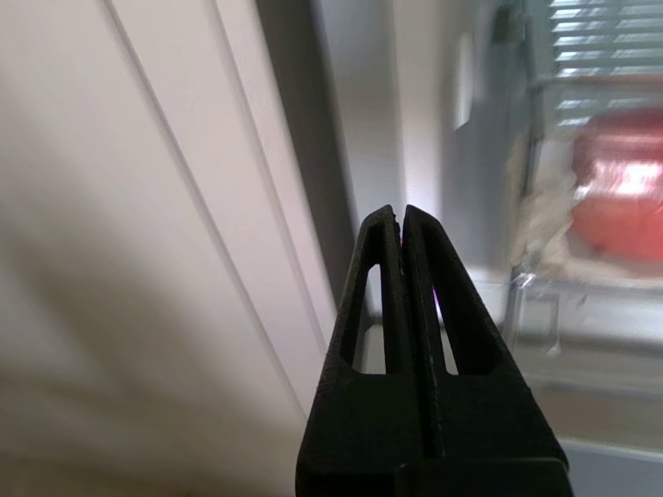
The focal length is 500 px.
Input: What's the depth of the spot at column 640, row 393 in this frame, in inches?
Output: 10.1in.
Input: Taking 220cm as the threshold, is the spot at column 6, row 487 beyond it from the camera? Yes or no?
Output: No.
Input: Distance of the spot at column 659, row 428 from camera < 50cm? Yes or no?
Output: Yes.
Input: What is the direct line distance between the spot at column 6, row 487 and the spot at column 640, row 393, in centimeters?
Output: 126.7cm.
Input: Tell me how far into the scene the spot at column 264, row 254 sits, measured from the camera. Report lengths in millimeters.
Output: 301mm.
